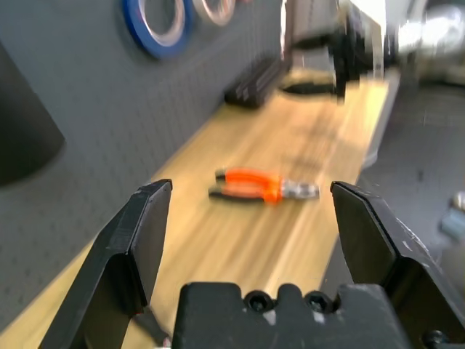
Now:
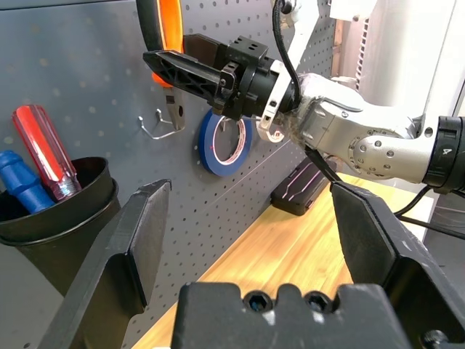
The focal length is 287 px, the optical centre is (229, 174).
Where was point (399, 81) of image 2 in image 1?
out of view
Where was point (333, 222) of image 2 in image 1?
[287, 114]
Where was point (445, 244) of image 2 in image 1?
[393, 149]
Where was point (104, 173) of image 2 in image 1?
out of view
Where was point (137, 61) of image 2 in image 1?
out of view
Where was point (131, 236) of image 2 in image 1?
on the gripper
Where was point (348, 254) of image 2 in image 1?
on the gripper
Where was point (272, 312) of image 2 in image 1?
on the gripper
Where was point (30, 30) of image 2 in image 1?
out of view
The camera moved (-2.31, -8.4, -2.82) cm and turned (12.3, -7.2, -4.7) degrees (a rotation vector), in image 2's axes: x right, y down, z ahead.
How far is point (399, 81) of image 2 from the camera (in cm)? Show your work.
Match in image 1: out of view, so can't triangulate
Estimated depth ≈ 79.8 cm
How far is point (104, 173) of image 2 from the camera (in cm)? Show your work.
Match in image 1: out of view, so can't triangulate
Estimated depth ≈ 20.2 cm
